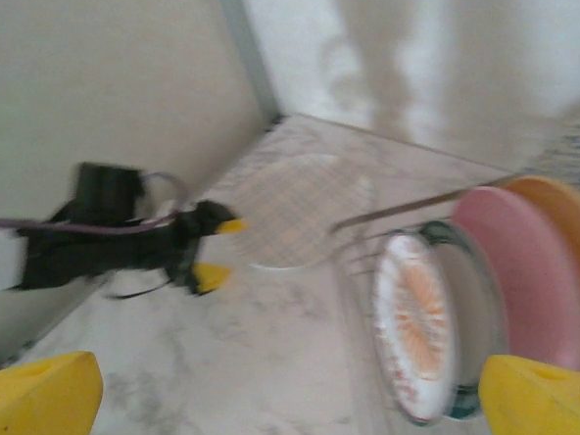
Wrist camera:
more distant: the spot at (167, 172) or the spot at (450, 158): spot at (167, 172)
range the spot at (108, 266) to the spot at (81, 396) (mm): 363
estimated depth of the spot at (9, 190) (mm): 573
estimated depth of the spot at (81, 396) (mm): 86
camera-to-spot at (108, 266) distance (mm): 416
the spot at (9, 190) to the spot at (127, 337) dist (mm): 284
distant one of the spot at (476, 24), the spot at (127, 337): spot at (127, 337)
